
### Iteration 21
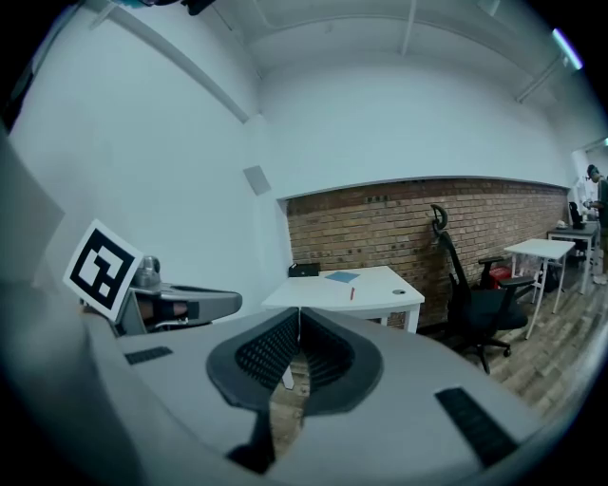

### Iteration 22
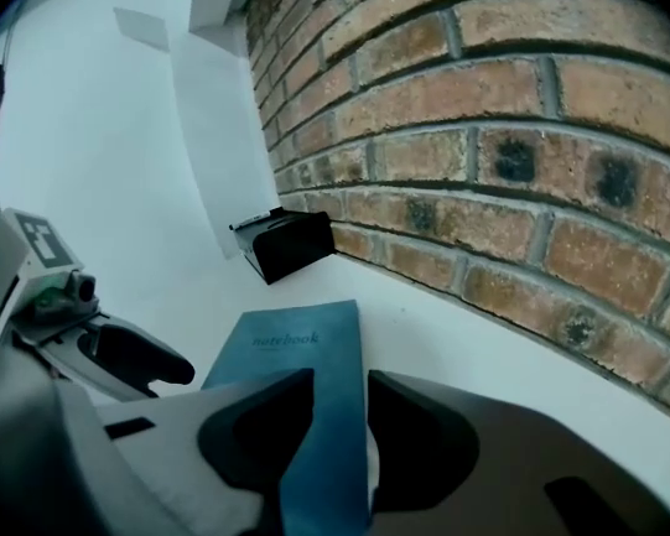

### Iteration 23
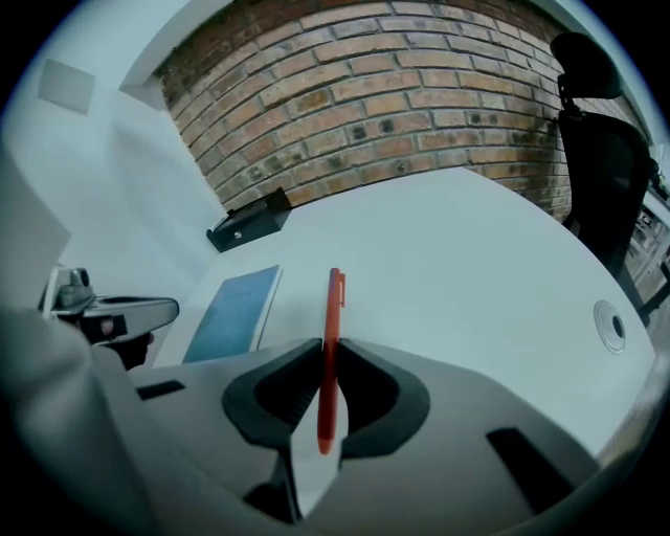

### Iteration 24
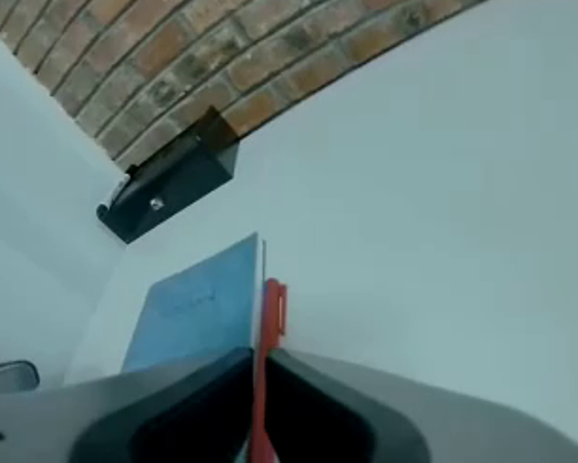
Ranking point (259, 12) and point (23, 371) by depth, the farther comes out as point (259, 12).
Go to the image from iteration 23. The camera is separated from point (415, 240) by 21 cm.
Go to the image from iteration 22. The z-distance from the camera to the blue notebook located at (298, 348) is 15 cm.
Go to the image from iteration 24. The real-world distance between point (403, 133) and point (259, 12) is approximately 30 cm.
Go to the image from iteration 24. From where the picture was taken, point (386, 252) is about 18 cm away.
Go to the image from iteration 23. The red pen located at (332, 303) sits 13 cm from the camera.
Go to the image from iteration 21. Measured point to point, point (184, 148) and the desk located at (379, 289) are 125 cm apart.
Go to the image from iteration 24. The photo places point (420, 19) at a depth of 37 cm.
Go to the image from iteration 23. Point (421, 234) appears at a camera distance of 22 cm.
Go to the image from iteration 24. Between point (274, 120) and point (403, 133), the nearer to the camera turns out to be point (403, 133).
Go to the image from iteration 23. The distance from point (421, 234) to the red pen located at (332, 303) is 17 cm.
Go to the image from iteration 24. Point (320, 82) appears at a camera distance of 44 cm.
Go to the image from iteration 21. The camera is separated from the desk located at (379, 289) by 69 cm.
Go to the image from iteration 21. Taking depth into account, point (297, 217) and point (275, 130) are 83 cm apart.
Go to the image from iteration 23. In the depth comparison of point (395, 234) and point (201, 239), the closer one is point (395, 234).
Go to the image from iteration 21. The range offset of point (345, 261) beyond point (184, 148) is 65 cm.
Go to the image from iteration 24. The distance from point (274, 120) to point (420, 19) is 29 cm.
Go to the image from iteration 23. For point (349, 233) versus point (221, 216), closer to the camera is point (349, 233).
